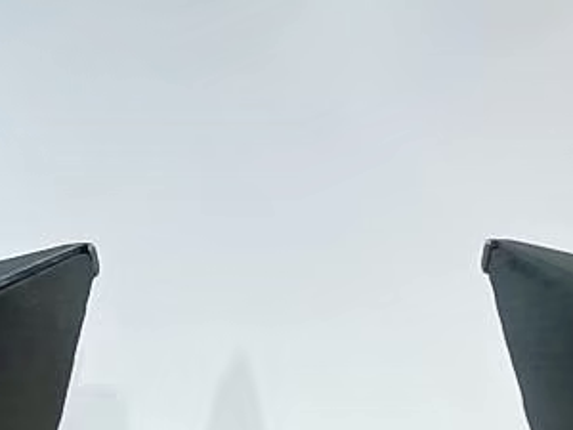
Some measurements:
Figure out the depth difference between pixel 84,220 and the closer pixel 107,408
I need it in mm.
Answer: ~50 millimetres
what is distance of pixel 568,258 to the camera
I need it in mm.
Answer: ~84 millimetres
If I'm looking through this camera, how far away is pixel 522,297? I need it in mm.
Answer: ~93 millimetres
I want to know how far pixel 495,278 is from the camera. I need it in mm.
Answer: ~104 millimetres
